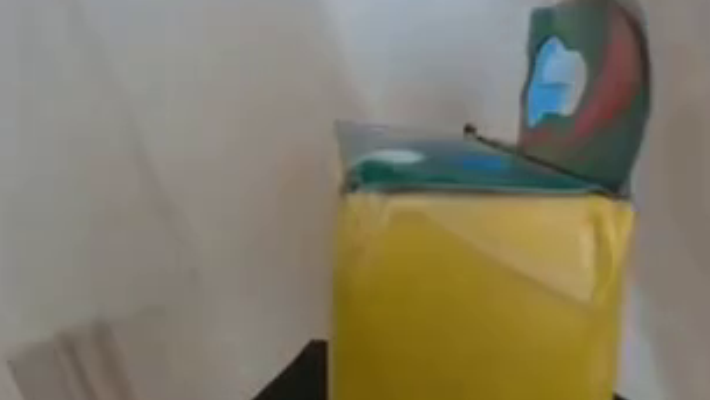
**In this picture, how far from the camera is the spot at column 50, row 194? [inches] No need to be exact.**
~6 inches

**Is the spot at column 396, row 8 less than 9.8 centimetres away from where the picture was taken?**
Nope

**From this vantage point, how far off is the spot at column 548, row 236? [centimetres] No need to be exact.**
~7 centimetres

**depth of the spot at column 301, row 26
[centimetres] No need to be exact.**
~15 centimetres

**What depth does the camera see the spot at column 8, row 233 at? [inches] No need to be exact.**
~6 inches

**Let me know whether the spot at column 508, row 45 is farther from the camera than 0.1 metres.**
Yep

